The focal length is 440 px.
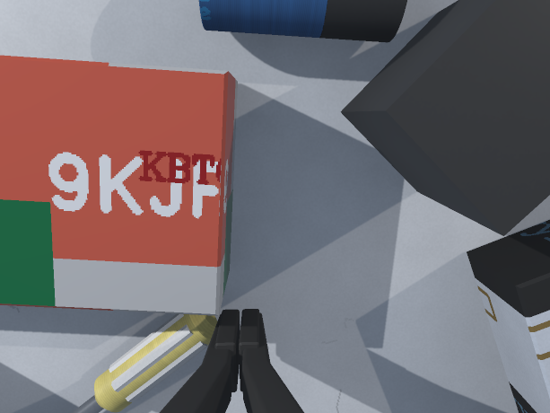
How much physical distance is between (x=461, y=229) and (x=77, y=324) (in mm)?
131

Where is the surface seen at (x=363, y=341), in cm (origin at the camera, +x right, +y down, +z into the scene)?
(3.1, 4.6, 14.9)

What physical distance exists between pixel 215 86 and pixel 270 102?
37mm

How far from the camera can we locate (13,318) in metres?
0.145

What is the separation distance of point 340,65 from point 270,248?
0.061 metres

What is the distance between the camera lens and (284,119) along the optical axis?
0.134m

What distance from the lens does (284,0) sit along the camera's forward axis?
10.4 cm

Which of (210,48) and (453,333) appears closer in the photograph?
(210,48)

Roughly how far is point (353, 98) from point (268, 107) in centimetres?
2.6

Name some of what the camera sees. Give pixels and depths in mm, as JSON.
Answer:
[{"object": "box", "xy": [91, 184], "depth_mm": 102}, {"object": "screwdriver", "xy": [135, 373], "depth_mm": 134}, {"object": "battery", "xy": [305, 2], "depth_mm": 105}, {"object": "block", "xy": [493, 97], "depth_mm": 82}]

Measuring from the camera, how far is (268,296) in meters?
0.145

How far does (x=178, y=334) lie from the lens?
0.133 m

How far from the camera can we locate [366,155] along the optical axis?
13.6cm

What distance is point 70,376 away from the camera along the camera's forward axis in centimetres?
15.0

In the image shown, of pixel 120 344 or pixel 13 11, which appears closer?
pixel 13 11

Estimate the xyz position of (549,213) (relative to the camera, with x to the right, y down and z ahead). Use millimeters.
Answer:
(89, 2, 141)

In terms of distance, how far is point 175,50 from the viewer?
12.9cm

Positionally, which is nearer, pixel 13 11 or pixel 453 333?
pixel 13 11
